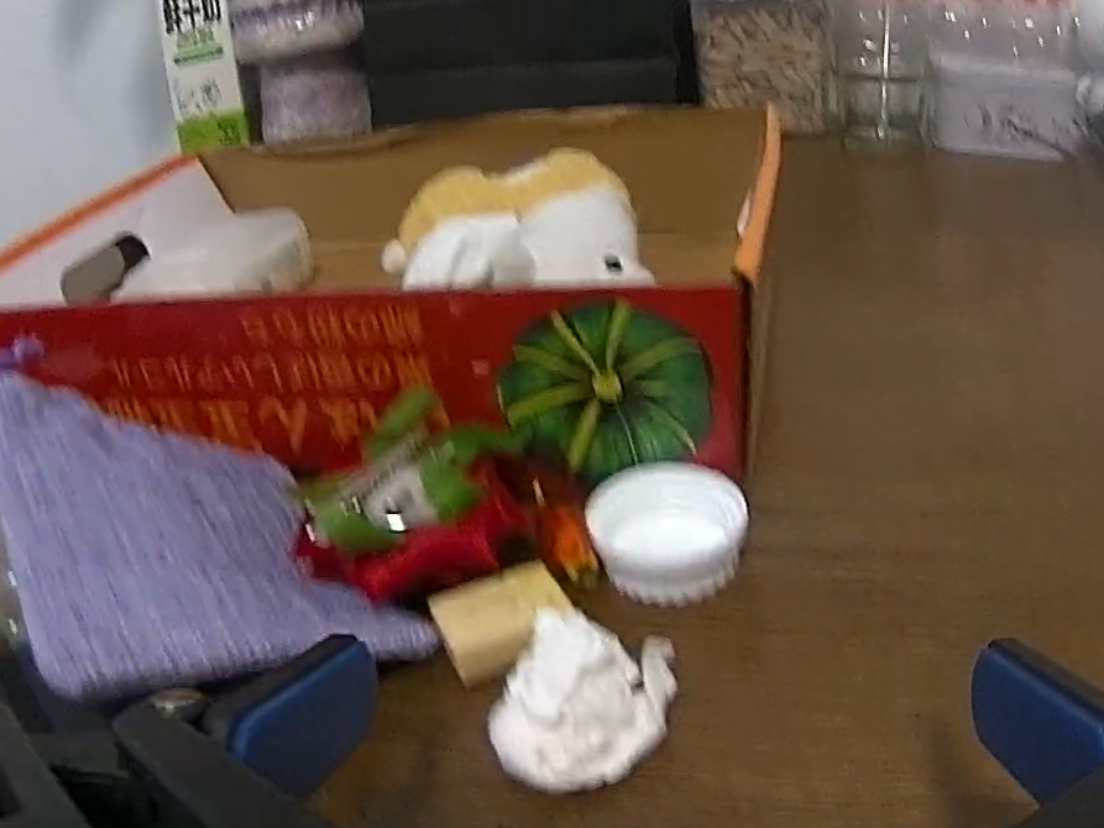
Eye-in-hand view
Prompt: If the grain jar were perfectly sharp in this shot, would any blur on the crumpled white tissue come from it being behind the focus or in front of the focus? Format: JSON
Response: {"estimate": "in front of the focus"}

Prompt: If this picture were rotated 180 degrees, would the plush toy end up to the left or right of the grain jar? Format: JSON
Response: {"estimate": "right"}

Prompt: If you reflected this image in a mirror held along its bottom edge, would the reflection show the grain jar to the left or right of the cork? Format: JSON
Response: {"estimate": "right"}

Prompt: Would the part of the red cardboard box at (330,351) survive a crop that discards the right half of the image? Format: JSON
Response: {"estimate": "yes"}

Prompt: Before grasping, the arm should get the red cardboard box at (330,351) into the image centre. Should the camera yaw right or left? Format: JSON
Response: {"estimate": "left"}

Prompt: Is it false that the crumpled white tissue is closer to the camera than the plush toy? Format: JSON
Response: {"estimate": "no"}

